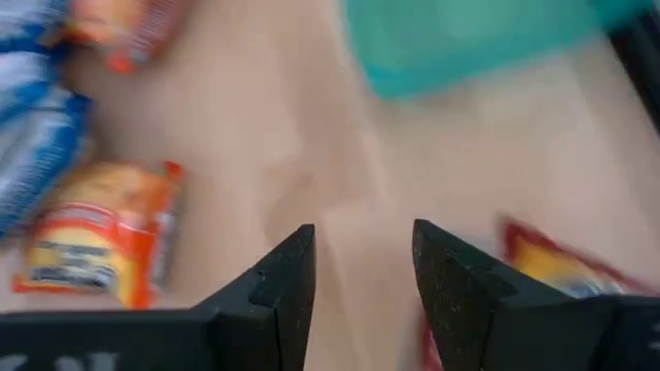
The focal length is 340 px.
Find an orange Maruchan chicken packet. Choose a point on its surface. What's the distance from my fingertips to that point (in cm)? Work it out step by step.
Where the fingertips would meet: at (362, 242), depth ≈ 10.9 cm
Orange Maruchan chicken packet: at (99, 240), depth ≈ 25.2 cm
Ahead = object depth − fingertip depth = 25.2 − 10.9 = 14.3 cm
Right of the fingertips ≈ -18.5 cm
Down from the fingertips ≈ 2.3 cm
Distance = √(ahead² + right² + down²) = √(14.3² + (-18.5)² + 2.3²) = 23.5 cm
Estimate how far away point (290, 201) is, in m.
0.27
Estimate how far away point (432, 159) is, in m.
0.26
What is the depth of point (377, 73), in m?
0.28
